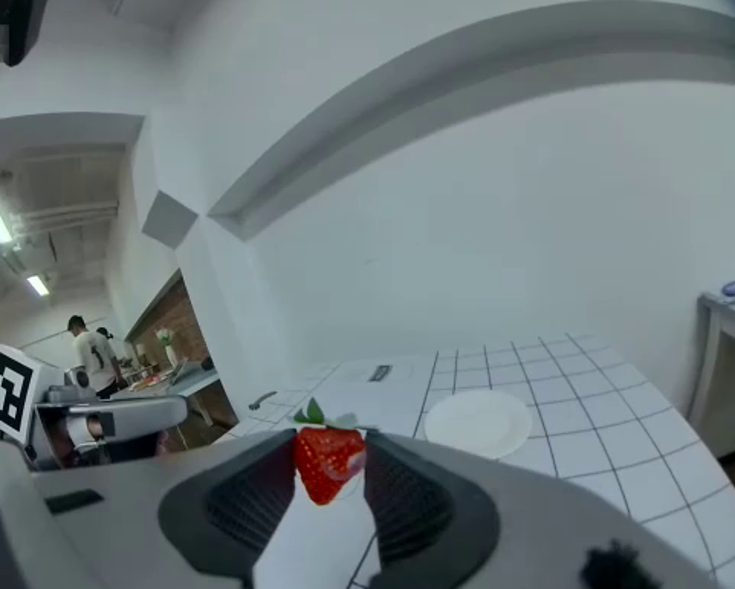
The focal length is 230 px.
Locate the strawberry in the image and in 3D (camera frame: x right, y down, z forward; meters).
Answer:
(327, 465), at (-0.016, 0.080, 0.090)

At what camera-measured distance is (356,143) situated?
0.654 meters

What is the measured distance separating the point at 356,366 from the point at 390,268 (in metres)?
0.307

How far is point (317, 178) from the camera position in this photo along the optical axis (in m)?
0.737

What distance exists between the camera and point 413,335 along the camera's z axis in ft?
2.338

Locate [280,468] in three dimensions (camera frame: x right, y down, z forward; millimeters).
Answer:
(-37, 78, 81)

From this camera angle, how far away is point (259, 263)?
94.6 cm

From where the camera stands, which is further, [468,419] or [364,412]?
[364,412]

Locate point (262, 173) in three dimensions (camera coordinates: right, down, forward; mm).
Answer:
(-365, -445, 732)

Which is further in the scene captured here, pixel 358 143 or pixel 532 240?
pixel 358 143

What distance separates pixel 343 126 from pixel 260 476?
0.830 meters

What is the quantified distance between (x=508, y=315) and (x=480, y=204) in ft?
0.970

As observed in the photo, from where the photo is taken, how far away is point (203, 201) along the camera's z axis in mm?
809

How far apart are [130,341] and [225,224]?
14.670 feet

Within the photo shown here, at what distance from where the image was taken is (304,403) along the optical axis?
0.496m

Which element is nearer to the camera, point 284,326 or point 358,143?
point 358,143

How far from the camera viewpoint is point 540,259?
0.524 m

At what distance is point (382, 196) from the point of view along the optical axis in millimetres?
662
